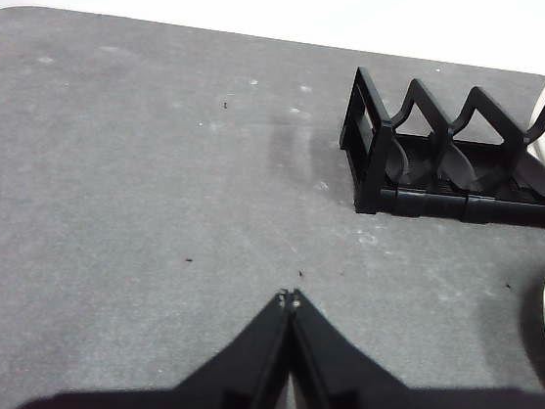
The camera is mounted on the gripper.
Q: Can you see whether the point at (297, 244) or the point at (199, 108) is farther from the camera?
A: The point at (199, 108) is the more distant one.
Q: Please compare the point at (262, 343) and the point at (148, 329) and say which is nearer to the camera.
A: The point at (262, 343).
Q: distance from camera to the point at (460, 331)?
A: About 270 millimeters.
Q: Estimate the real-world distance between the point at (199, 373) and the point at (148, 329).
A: It comes to 177 millimeters.
